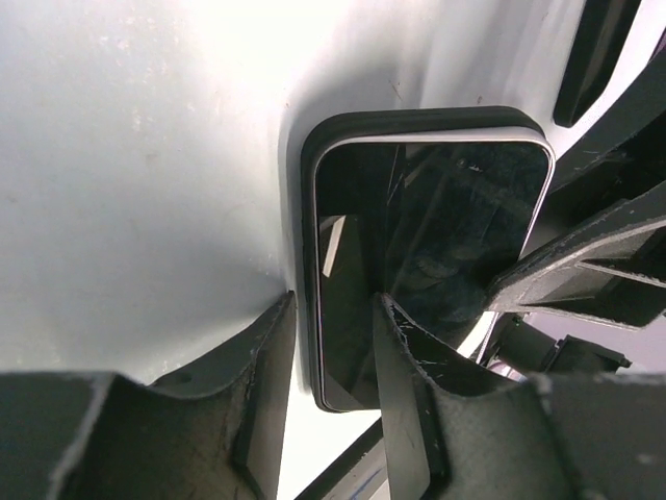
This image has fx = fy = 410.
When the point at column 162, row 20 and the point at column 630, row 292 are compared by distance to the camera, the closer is the point at column 162, row 20.
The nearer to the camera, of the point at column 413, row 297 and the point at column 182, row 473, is the point at column 182, row 473.
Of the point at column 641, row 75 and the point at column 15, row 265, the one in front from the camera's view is the point at column 15, row 265.
